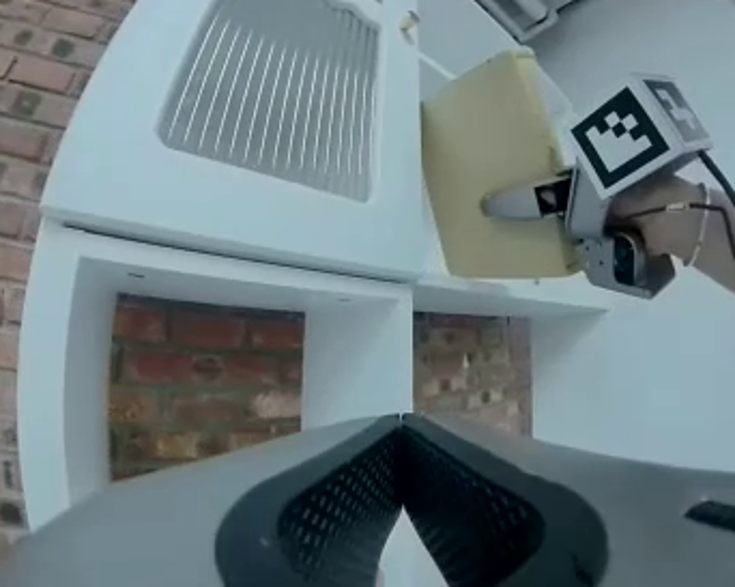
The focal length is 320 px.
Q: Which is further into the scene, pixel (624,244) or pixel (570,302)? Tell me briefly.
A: That would be pixel (570,302).
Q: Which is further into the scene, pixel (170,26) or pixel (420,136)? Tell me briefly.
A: That would be pixel (420,136).
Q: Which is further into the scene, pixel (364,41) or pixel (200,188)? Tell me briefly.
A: That would be pixel (364,41).
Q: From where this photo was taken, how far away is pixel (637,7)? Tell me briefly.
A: The camera is 78 cm from pixel (637,7).
